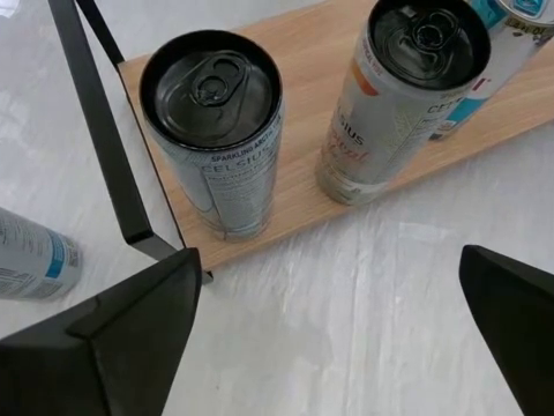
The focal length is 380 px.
1. Straight-line distance, pixel x=324, y=344 to pixel x=23, y=264 in meters? Reply in plain English.
Looks like 0.220 metres.
2. Along the viewing direction, how far away is pixel x=488, y=72 in meters? Reply in plain English.
About 0.230 metres from the camera.
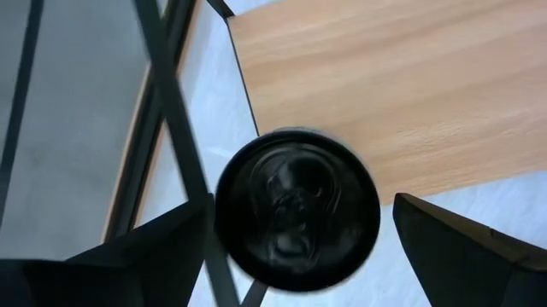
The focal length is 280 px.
3. Straight-line distance, pixel x=331, y=244 to pixel x=130, y=156 in meters? Reply in plain English.
Looks like 0.296 metres.
4. Along the viewing direction, how far away is pixel x=56, y=49 in meters? Reply in plain English.
About 1.264 metres from the camera.
